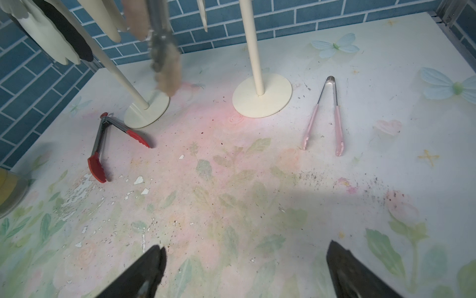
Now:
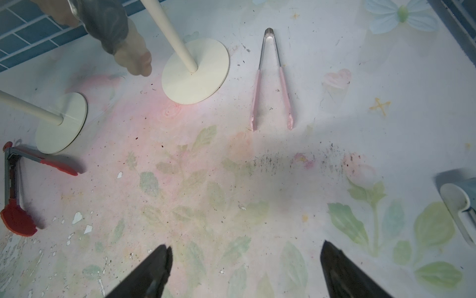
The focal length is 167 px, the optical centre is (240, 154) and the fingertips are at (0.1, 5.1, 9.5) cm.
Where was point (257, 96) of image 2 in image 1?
[312, 124]
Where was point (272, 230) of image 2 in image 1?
[307, 237]
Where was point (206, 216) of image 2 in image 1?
[248, 208]
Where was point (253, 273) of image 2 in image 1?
[282, 271]
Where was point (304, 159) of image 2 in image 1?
[348, 184]
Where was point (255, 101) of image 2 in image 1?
[310, 127]
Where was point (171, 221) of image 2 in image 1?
[215, 204]
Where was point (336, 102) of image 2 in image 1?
[384, 145]
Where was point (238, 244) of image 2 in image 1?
[273, 240]
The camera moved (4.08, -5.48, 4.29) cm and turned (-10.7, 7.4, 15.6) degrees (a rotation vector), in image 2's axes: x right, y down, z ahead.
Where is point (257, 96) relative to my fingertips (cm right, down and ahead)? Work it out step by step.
Match in image 1: (312, 124)
Lens distortion: small
Without the rotation = (312, 124) rotated by (10.7, -7.4, -15.6) degrees = (276, 77)
Shift in x = 276 - 257 = 19 px
Pixels from centre = 276 - 240 = 36 px
Depth = (focal length · move right - pixels from centre · move ahead) / shift = (167 · 4.08 - 36 · 4.29) / 19 = (681.36 - 154.44) / 19 = 526.92 / 19 = 27.7 cm
Right of the camera ≈ 2.8 cm
Down from the camera ≈ -8.9 cm
Offset = (right, down, depth) - fingertips = (2.8, -8.9, 27.7) - (0.1, 5.1, 9.5) = (2.7, -14.0, 18.2) cm
Would closing now pinch that exact spot? no
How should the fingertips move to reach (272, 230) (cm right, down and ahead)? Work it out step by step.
Match in image 1: (307, 237)
Lens distortion: small
Without the rotation = (307, 237) rotated by (10.7, -7.4, -15.6) degrees = (294, 183)
Shift in y = 183 - 230 = -47 px
Pixels from centre = 183 - 154 = 29 px
Depth = (focal length · move down - pixels from centre · move ahead) / shift = (167 · (-5.48) - 29 · 4.29) / (-47) = (-915.16 - 124.41) / (-47) = -1039.57 / (-47) = 22.1 cm
Right of the camera ≈ 4.2 cm
Down from the camera ≈ 9.3 cm
Offset = (right, down, depth) - fingertips = (4.2, 9.3, 22.1) - (0.1, 5.1, 9.5) = (4.1, 4.2, 12.6) cm
Would closing now pinch that exact spot? no
